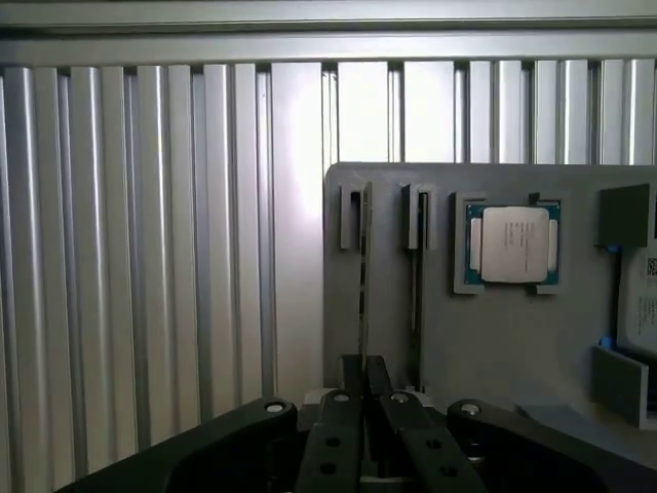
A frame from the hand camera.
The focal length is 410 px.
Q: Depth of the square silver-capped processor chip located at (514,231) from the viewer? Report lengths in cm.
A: 22.3 centimetres
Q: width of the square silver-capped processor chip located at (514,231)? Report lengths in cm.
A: 3.7 centimetres
